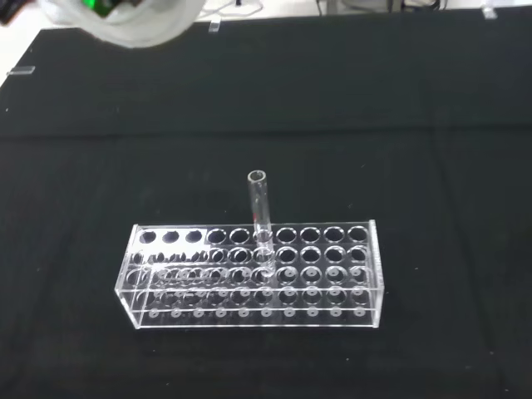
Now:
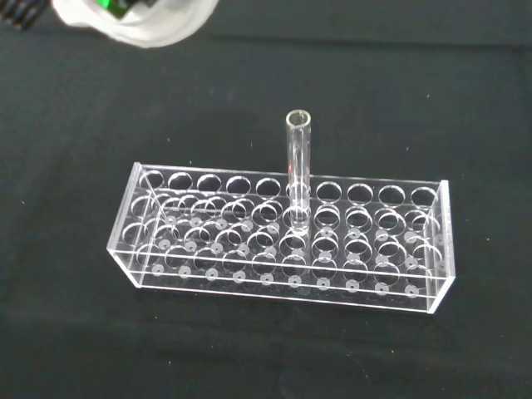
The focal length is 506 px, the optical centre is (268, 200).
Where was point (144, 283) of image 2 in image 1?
[142, 323]
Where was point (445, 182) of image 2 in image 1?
[373, 221]
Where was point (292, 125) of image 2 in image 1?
[252, 180]
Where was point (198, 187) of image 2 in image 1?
[184, 239]
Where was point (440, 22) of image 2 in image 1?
[368, 112]
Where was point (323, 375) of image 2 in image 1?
[293, 382]
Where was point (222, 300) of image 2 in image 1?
[207, 332]
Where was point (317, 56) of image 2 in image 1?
[274, 142]
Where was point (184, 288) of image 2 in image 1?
[176, 325]
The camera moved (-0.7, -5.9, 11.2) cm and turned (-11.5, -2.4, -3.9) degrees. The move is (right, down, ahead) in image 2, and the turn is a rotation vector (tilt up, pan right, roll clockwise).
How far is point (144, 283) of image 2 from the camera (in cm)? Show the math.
Match in image 1: (142, 323)
Lens distortion: small
With the camera's turn undone = (142, 323) rotated by (11.5, 2.4, 3.9) degrees = (163, 211)
Disparity in y = 211 - 283 = -72 px
Pixels from centre = 211 - 200 = 11 px
Depth = (focal length × move down - pixels from centre × move ahead) / disparity = (506 × (-5.9) - 11 × 11.2) / (-72) = (-2985.4 - 123.2) / (-72) = -3108.6 / (-72) = 43.2 cm
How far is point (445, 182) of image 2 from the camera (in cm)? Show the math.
Match in image 1: (373, 221)
Lens distortion: small
With the camera's turn undone = (373, 221) rotated by (11.5, 2.4, 3.9) degrees = (398, 127)
Disparity in y = 127 - 182 = -55 px
Pixels from centre = 127 - 200 = -73 px
Depth = (focal length × move down - pixels from centre × move ahead) / disparity = (506 × (-5.9) - (-73) × 11.2) / (-55) = (-2985.4 - (-817.6)) / (-55) = -2167.8 / (-55) = 39.4 cm
